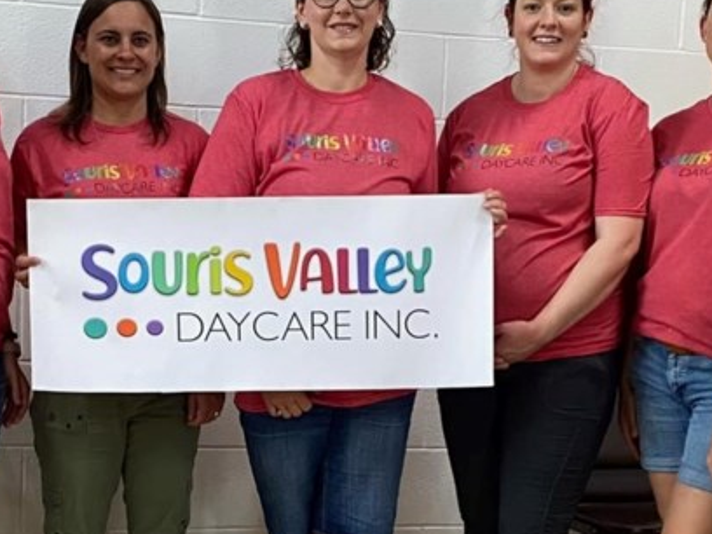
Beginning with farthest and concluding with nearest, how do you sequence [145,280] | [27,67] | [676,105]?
[676,105], [27,67], [145,280]

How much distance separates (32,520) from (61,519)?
439 mm

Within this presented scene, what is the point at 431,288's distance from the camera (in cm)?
207

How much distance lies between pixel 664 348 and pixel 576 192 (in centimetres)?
34

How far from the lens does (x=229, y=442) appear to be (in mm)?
2719

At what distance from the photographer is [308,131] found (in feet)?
6.71

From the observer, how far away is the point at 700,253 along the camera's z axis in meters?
2.09

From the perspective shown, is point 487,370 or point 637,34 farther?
point 637,34

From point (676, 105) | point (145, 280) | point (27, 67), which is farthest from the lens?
point (676, 105)

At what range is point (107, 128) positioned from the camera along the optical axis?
2.16 m

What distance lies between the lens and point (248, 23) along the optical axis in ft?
8.48

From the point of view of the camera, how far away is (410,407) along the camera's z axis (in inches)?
84.2

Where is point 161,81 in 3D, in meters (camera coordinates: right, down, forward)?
(-0.40, -0.38, 2.19)

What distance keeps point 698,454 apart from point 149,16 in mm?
1342

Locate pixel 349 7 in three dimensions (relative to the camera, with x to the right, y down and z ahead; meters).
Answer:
(-0.01, -0.49, 2.03)

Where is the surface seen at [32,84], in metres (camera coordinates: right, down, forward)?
(-0.76, -0.43, 2.47)

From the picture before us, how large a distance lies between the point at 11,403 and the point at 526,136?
1.19 metres

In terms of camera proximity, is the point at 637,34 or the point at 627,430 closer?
the point at 627,430

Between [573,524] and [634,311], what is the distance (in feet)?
1.84

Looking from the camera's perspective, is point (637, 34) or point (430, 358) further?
point (637, 34)

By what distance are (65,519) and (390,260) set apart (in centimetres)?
86

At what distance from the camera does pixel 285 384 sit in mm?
2046

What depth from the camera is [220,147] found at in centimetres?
206
